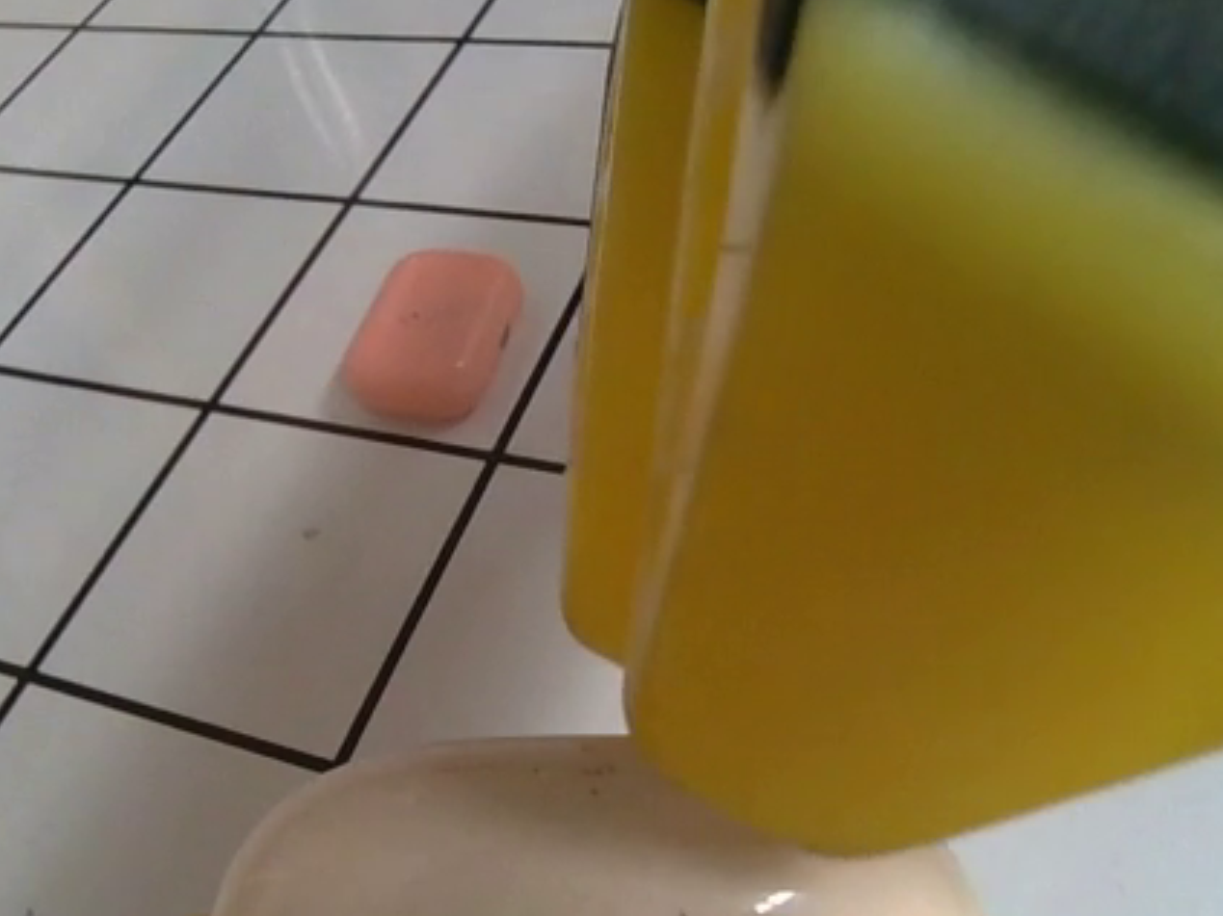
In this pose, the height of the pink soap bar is 2.1 cm.
